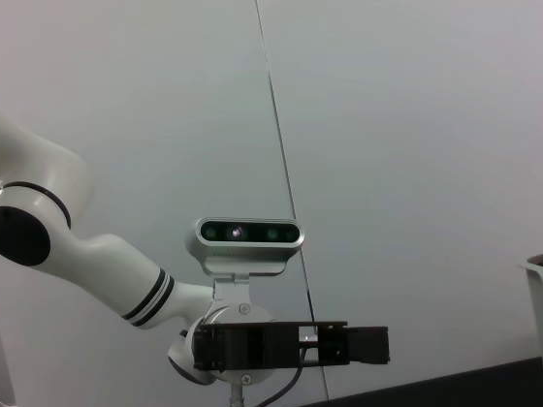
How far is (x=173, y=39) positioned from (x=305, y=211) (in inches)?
11.74

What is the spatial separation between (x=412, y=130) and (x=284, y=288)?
283 mm

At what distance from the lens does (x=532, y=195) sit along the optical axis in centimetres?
82.4

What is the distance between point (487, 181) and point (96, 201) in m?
0.54

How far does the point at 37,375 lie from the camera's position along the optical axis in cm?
80.2

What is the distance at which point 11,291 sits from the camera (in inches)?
31.30

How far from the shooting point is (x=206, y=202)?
32.25 inches

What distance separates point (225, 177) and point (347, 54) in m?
0.24

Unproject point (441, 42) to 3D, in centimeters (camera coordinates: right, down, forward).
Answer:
(23.2, -22.0, 80.9)

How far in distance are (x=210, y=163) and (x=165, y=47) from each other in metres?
0.17

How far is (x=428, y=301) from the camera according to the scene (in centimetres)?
82.6

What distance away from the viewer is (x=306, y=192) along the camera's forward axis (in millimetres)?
820

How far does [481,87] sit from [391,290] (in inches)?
12.03

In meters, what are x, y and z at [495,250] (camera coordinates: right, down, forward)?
(0.314, 0.066, 0.827)

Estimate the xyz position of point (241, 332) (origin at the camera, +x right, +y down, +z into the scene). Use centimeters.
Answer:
(-2.3, 10.0, 45.1)

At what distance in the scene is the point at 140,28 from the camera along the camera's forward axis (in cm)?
80.4

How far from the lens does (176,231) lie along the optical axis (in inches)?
32.24

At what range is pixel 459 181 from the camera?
821 millimetres
